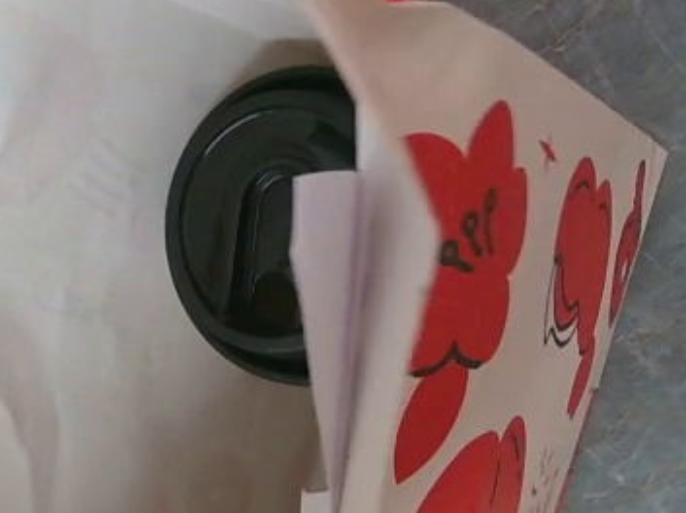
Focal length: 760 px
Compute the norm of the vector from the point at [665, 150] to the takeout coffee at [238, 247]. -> 21.5 centimeters
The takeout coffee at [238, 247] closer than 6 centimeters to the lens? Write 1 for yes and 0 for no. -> 0
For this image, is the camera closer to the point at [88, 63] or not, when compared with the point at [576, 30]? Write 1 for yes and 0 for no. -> 1
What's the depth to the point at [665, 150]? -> 29.4 centimeters
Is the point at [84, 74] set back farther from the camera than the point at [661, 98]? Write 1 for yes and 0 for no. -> 0
